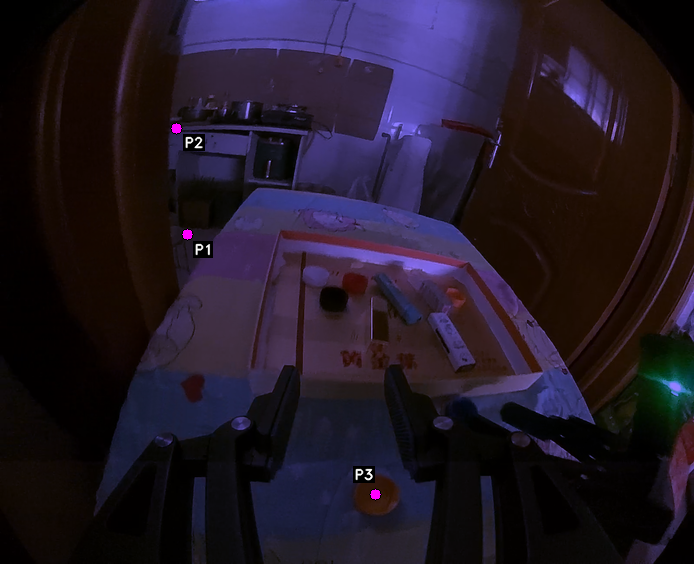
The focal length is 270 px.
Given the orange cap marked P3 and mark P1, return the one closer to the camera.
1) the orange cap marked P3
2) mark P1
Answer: 1
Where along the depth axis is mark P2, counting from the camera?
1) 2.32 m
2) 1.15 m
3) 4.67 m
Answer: 2
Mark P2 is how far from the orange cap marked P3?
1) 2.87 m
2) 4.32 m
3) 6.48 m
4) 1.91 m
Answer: 4
